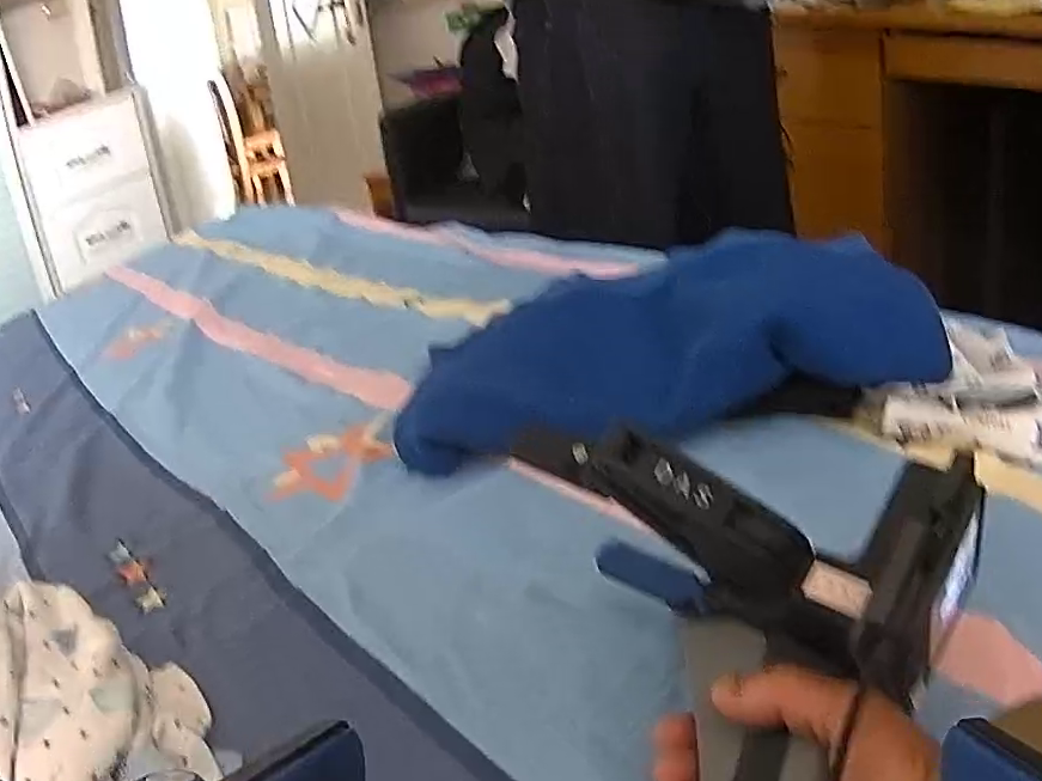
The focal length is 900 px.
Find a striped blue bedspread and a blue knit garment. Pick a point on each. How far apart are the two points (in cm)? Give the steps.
Striped blue bedspread: at (284, 355), depth ≈ 89.5 cm
Blue knit garment: at (678, 346), depth ≈ 66.6 cm
Gap in the image plane ≈ 41.8 cm
Depth gap = 89.5 - 66.6 = 22.9 cm
Straight-line distance = √(gap in the image plane² + depth gap²) = √(41.8² + 22.9²) = 47.7 cm
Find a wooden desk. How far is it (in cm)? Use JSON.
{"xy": [989, 69], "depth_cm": 112.3}
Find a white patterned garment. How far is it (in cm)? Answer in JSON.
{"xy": [44, 691], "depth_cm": 38.2}
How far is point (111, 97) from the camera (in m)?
2.020
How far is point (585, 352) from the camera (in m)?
0.663
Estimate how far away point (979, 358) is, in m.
0.649
